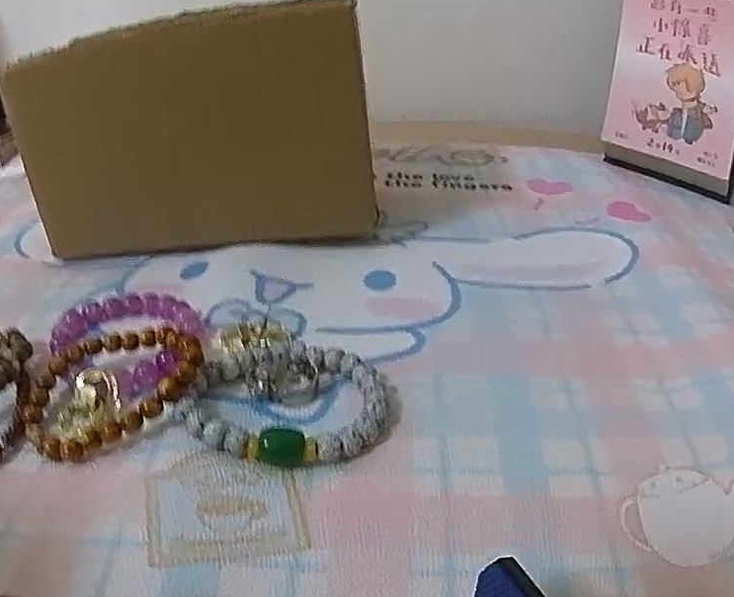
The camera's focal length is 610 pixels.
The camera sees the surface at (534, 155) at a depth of 43.9 cm.
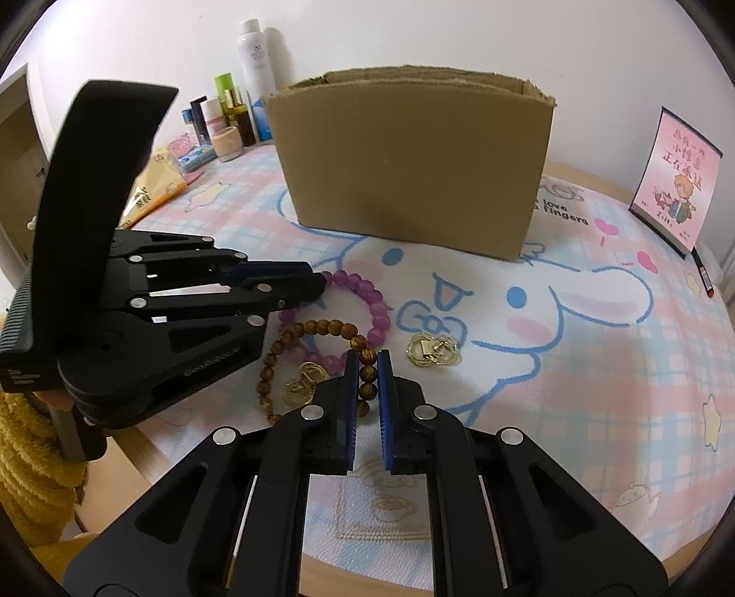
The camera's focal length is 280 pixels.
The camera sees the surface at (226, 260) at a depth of 14.7 cm.
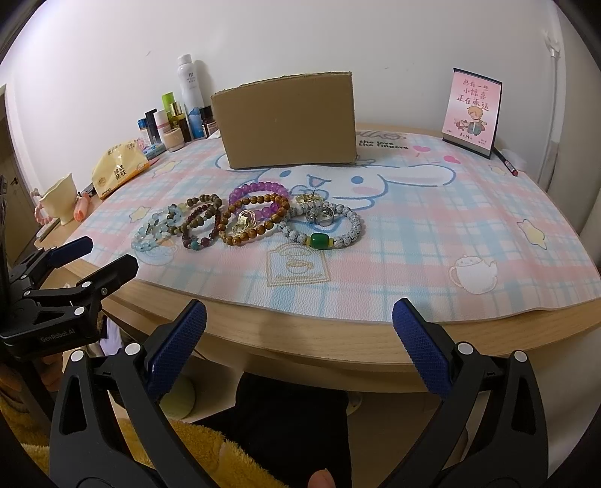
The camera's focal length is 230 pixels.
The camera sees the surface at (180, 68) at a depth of 40.3 cm.
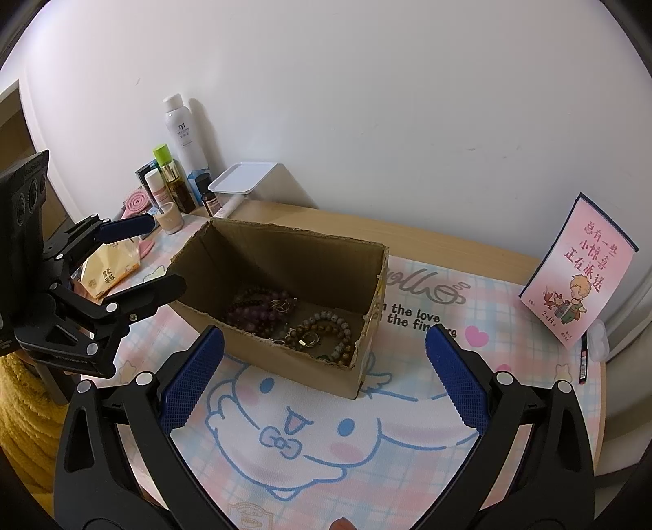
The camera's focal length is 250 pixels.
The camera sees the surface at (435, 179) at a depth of 31.4 cm.
